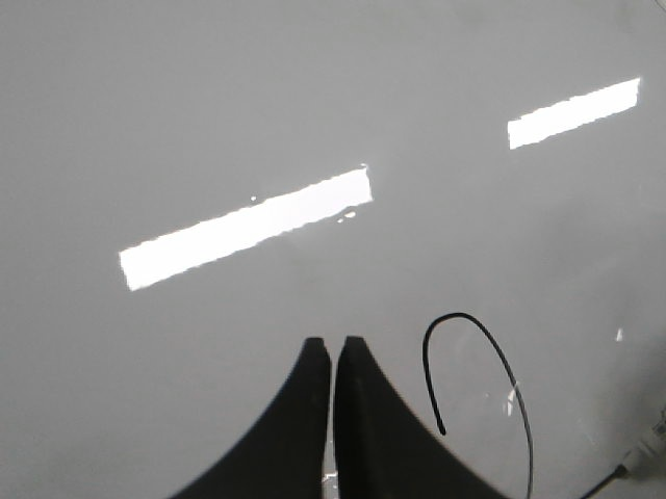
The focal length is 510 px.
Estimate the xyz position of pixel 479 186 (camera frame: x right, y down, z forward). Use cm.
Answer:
(10.5, -3.0, 37.0)

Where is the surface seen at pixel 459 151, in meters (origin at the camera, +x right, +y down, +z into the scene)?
(0.093, -0.057, 0.380)

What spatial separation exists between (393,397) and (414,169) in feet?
0.934

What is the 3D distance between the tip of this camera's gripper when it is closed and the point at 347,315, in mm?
184

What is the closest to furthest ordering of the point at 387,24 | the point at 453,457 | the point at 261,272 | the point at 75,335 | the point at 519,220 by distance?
the point at 453,457
the point at 75,335
the point at 261,272
the point at 519,220
the point at 387,24

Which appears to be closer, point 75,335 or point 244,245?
point 75,335

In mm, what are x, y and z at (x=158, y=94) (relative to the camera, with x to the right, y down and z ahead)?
(-110, -85, 324)

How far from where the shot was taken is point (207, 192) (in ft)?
1.003

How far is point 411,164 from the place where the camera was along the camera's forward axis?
36.1 centimetres

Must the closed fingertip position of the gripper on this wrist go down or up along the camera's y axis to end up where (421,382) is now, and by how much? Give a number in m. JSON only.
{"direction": "down", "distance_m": 0.055}

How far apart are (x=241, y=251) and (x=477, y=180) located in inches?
7.12

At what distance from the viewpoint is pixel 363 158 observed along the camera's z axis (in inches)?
13.81

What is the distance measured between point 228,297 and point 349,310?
0.230 ft

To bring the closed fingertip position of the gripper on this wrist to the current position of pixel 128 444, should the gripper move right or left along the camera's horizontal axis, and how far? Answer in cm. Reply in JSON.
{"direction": "left", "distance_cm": 9.5}

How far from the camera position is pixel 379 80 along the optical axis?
1.270 feet

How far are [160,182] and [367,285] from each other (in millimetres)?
137

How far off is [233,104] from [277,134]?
0.035 metres

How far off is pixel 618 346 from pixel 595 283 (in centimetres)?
4.5

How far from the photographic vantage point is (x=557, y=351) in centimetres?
32.8

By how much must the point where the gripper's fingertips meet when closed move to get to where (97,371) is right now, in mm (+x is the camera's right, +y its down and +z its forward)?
(-114, 36, 134)

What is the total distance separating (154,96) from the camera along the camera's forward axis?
0.322m

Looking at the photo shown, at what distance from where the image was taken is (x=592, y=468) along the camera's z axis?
29.9 cm

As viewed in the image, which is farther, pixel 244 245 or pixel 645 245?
pixel 645 245

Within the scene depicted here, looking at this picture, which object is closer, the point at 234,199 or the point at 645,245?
the point at 234,199

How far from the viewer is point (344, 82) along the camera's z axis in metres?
0.376

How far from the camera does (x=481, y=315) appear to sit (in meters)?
0.325

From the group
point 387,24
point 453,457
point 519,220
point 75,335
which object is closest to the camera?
point 453,457
